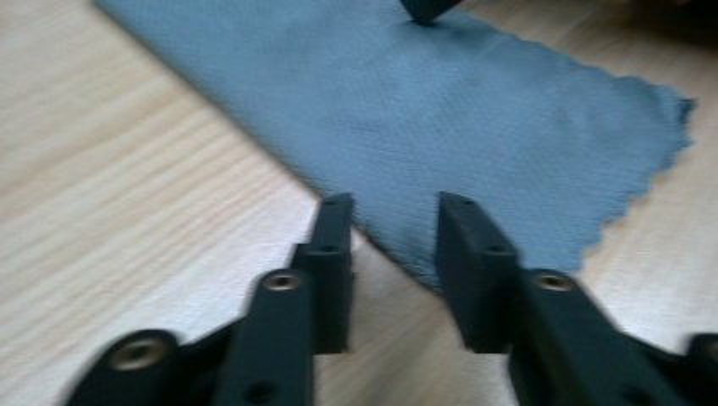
Determine whether point (x=593, y=274) or point (x=149, y=146) is closer to the camera. -> point (x=593, y=274)
What is the true 3D distance from point (x=485, y=34) to point (x=149, y=146)? Round it. Spell it out. -> fifteen centimetres
So how far away from us is point (x=266, y=141) in this picture? Round it. Spell it out. -> fourteen centimetres
Distance of point (x=149, y=87) from the lens? Round it. Spell it out. -> fifteen centimetres
Find the depth of point (x=485, y=34). Round it. Spell it out. -> seventeen centimetres
Looking at this photo, what's the depth of point (x=447, y=225)? Round it. Spell it out. -> nine centimetres
At what distance from the camera does point (x=544, y=227) appear? Round it. Spell it out. -> twelve centimetres
Estimate, in the real 3D scene, the distance from point (x=447, y=225) to point (x=544, y=227). Round it. Spell it out. -> five centimetres
